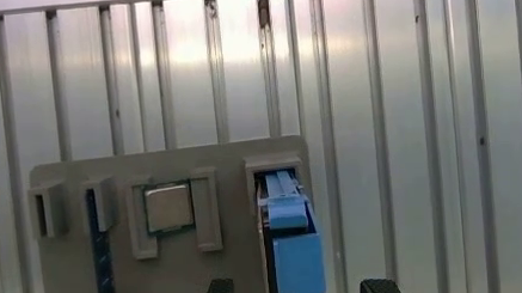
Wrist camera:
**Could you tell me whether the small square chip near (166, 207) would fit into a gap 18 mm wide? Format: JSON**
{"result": false}

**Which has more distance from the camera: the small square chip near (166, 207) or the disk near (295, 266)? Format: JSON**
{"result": "small square chip"}

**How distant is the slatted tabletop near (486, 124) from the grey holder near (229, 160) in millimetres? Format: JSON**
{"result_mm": 202}

